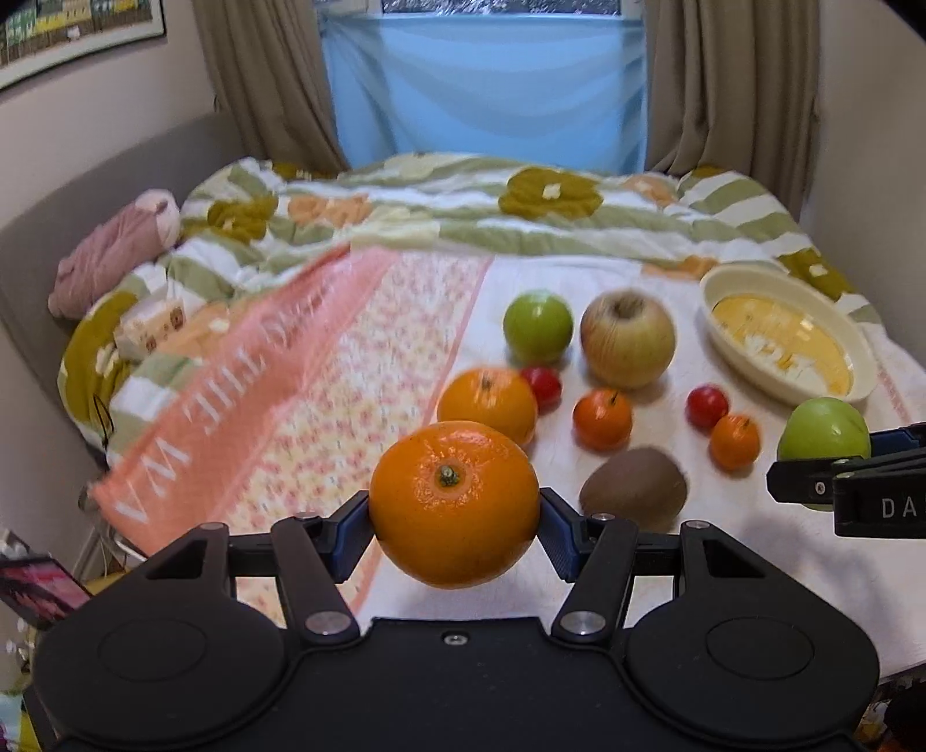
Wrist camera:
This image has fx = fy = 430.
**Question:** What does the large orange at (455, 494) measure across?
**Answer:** approximately 55 mm

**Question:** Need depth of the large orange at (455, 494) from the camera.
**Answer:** approximately 126 mm

